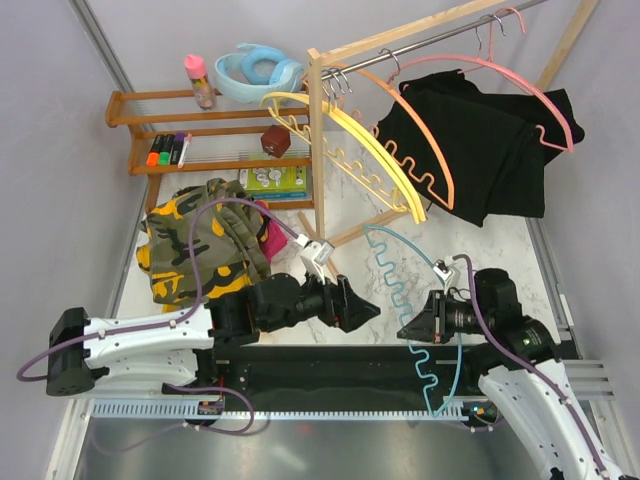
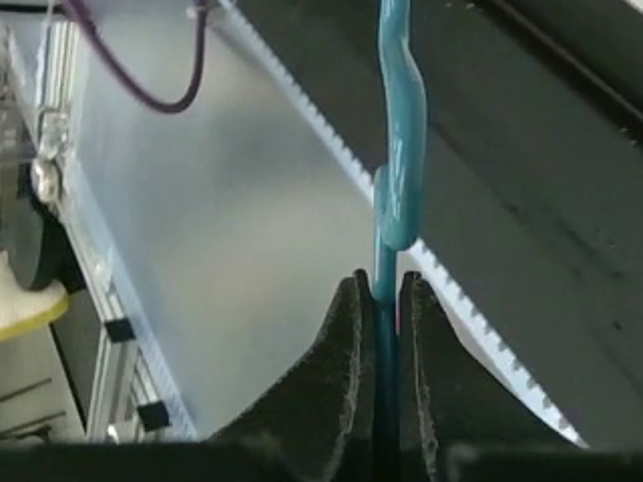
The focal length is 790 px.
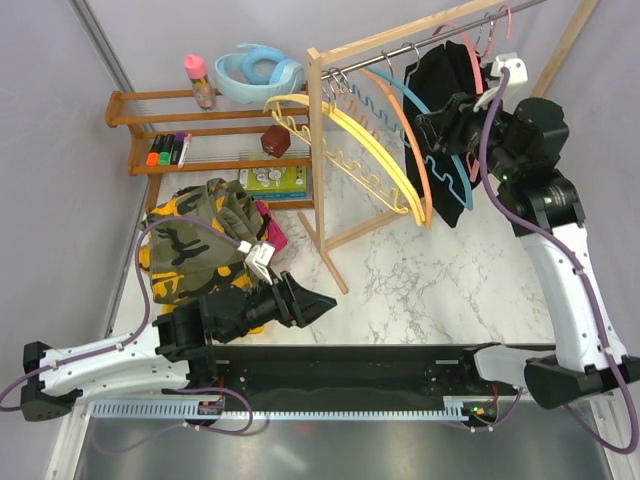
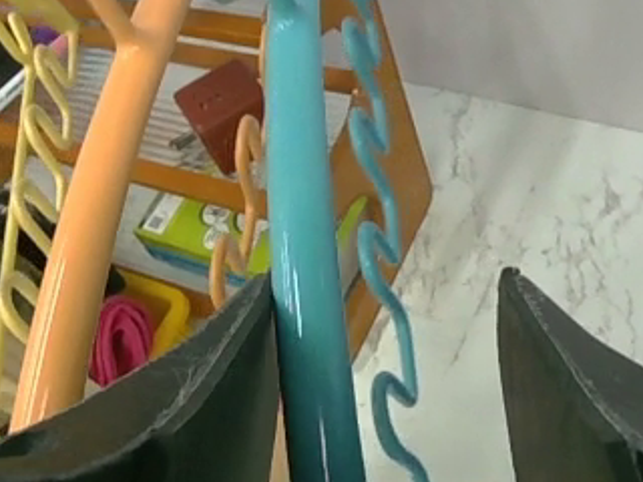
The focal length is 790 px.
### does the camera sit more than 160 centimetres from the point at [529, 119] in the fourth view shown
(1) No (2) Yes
1

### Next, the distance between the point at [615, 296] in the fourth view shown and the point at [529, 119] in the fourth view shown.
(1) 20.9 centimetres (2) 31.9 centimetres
1

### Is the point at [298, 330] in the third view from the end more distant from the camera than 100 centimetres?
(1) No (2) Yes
1

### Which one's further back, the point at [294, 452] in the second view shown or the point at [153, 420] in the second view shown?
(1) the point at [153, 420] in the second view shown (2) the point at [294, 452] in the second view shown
1

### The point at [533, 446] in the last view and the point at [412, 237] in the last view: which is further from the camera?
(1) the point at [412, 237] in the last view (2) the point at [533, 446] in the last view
1

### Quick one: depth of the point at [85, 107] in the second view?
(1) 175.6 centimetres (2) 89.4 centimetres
2

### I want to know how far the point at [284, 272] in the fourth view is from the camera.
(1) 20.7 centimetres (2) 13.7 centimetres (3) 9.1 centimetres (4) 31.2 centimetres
2

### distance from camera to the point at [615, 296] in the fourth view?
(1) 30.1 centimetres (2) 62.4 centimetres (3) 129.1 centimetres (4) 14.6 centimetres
2

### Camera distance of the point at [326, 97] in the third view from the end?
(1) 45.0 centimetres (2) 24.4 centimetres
1

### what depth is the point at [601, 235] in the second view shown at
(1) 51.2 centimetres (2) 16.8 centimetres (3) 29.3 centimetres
3

